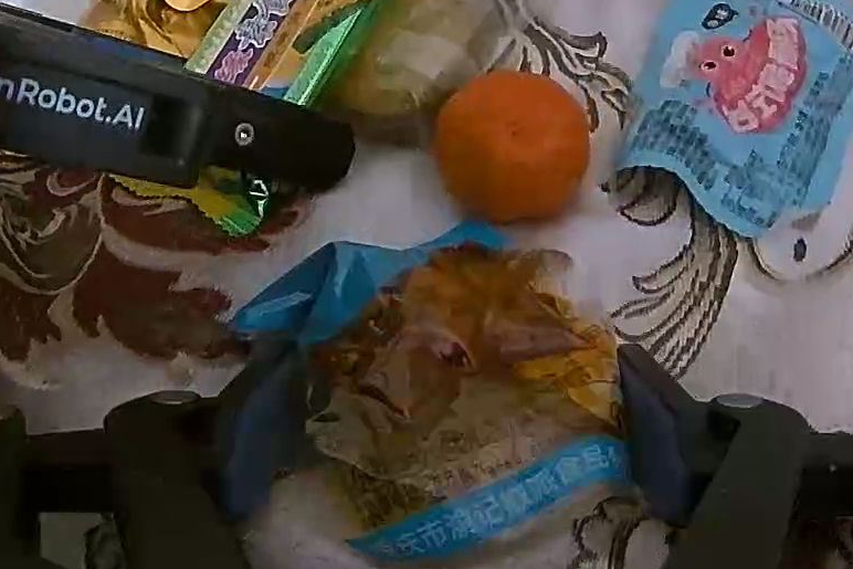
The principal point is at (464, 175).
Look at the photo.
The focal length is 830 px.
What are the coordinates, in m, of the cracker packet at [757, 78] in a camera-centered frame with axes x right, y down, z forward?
(0.080, -0.024, 0.210)
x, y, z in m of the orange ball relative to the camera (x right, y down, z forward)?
(0.013, -0.007, 0.194)
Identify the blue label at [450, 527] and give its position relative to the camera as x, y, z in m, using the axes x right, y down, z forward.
(-0.001, 0.051, 0.110)
